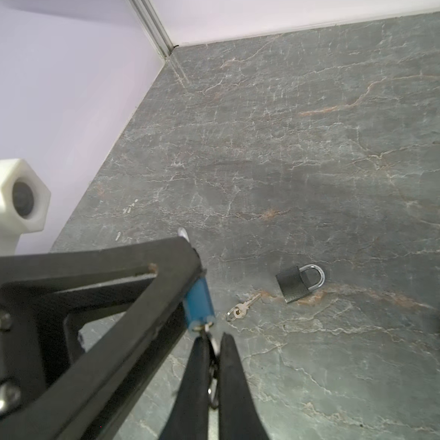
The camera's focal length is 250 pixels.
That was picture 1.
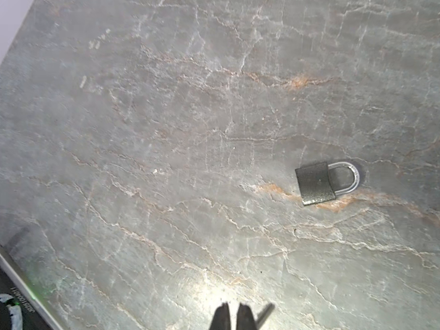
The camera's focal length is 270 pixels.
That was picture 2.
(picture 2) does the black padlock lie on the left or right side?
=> right
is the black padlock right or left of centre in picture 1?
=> right
